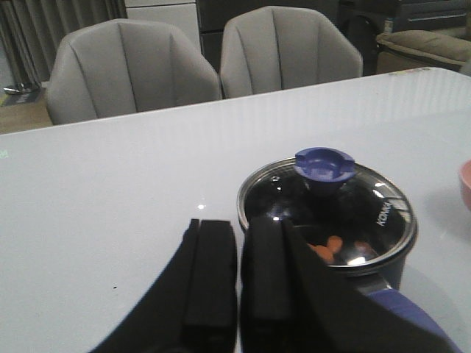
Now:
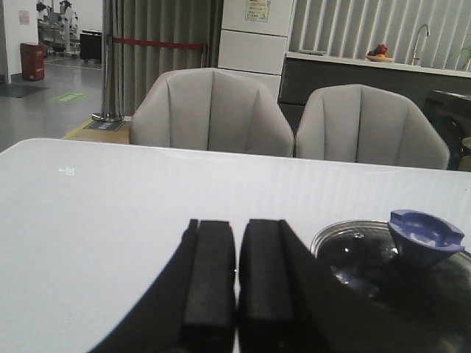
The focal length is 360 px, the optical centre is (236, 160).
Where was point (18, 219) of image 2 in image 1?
out of view
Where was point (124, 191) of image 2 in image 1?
[58, 180]
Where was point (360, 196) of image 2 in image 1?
[285, 125]
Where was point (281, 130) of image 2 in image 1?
[204, 71]
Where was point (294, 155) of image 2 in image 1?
[223, 94]
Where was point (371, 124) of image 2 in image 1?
[288, 45]
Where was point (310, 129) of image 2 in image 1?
[232, 65]
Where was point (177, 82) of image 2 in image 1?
[82, 44]
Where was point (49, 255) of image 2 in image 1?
[0, 266]
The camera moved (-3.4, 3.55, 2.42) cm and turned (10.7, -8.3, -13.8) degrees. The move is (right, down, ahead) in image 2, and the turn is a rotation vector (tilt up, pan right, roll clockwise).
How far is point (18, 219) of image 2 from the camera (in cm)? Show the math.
Same point in image 1: out of view, so can't triangulate
Depth ≈ 49.8 cm
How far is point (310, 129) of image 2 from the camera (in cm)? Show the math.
Same point in image 1: (232, 65)
Lens distortion: small
With the camera's turn undone = (232, 65) rotated by (-10.7, 8.3, 13.8) degrees = (298, 141)
Disparity in x = 298 - 310 = -12 px
Pixels from centre = 298 - 236 = 62 px
Depth = (focal length × move right - pixels from centre × move ahead) / disparity = (360 × (-3.4) - 62 × 2.42) / (-12) = (-1224 - 150.04) / (-12) = -1374.04 / (-12) = 114.5 cm
